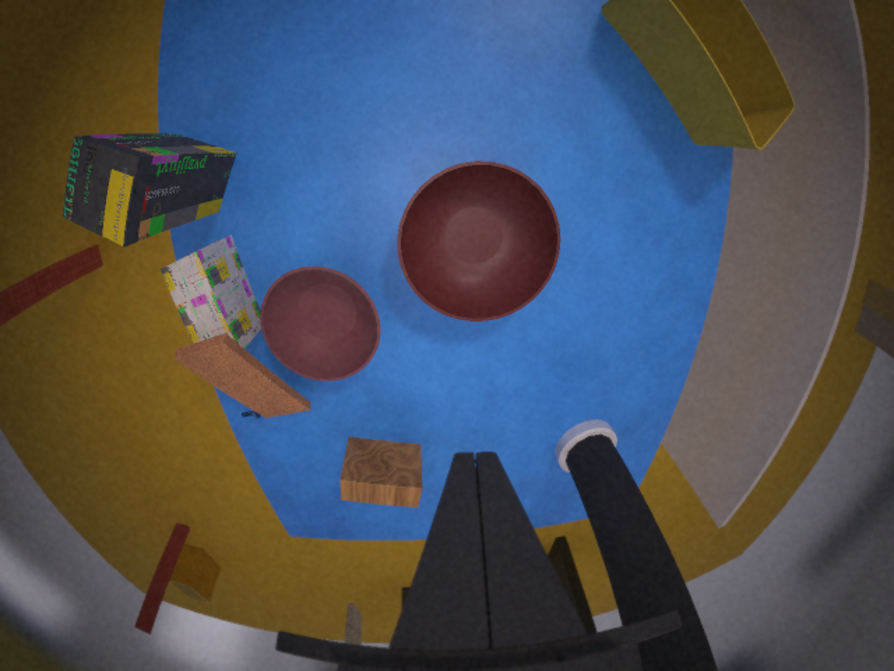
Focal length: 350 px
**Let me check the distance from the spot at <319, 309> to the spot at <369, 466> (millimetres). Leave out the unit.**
187

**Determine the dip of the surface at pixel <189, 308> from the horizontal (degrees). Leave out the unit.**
0

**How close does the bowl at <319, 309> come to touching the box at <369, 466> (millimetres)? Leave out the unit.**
111

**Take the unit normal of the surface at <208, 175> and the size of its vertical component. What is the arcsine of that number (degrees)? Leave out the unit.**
0

